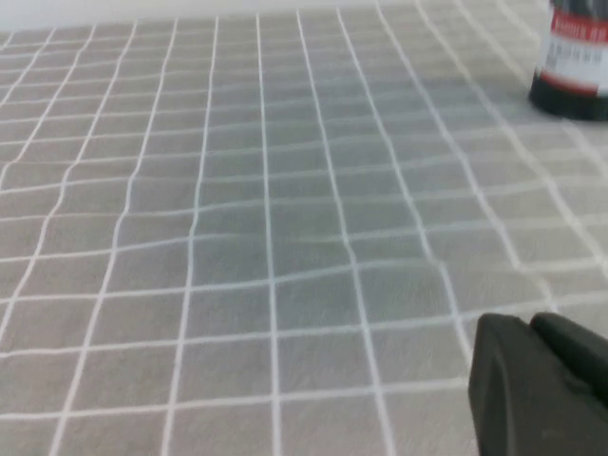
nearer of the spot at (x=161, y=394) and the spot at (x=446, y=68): the spot at (x=161, y=394)
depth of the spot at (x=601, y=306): 31 cm
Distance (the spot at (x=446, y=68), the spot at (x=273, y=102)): 17 cm
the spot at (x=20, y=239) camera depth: 38 cm
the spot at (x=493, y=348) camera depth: 10 cm
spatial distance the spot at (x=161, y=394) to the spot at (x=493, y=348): 21 cm
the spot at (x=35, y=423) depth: 27 cm
